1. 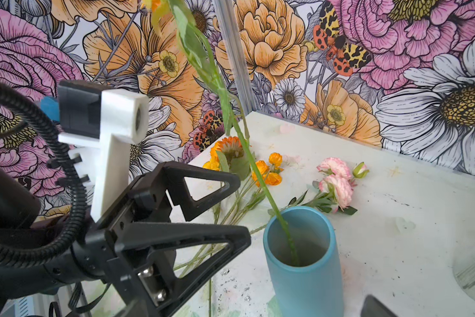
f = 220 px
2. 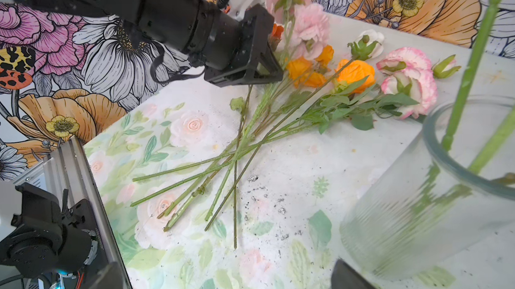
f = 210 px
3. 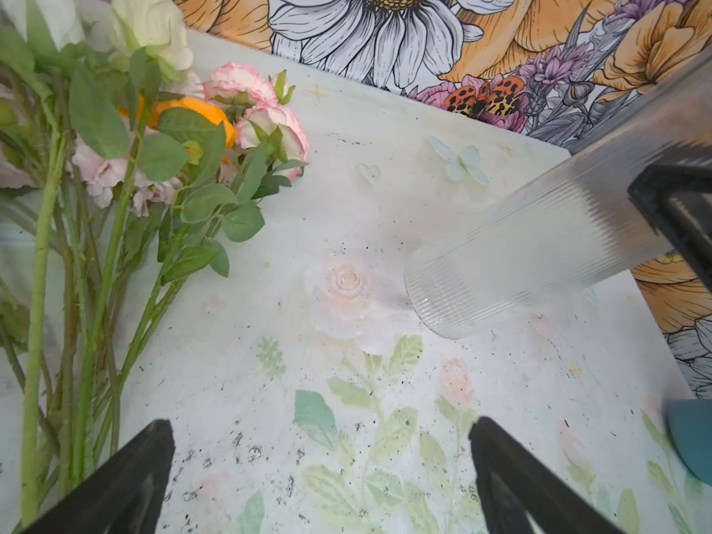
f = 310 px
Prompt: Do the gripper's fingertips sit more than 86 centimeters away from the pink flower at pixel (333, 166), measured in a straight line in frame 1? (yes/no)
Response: no

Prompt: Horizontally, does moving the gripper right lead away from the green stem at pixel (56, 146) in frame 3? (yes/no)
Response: yes

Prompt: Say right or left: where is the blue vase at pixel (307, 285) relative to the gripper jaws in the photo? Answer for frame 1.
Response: right

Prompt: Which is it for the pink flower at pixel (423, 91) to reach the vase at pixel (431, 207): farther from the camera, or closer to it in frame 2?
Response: closer

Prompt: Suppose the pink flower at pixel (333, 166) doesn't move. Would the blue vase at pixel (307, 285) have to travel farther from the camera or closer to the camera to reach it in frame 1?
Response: farther

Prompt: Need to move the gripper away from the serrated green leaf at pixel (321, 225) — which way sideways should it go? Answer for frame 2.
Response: left

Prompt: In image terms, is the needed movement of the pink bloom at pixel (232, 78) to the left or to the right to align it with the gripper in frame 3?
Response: right

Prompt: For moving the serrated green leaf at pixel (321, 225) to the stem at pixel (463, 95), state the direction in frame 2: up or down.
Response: up

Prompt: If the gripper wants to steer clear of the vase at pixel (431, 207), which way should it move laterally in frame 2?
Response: left

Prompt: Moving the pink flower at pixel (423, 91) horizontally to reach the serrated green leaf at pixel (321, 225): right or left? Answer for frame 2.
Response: left

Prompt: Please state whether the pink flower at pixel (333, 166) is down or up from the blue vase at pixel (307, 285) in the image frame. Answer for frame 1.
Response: up

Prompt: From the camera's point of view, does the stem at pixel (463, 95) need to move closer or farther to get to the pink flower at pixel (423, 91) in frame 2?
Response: farther

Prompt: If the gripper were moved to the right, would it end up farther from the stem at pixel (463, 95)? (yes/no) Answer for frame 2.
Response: no

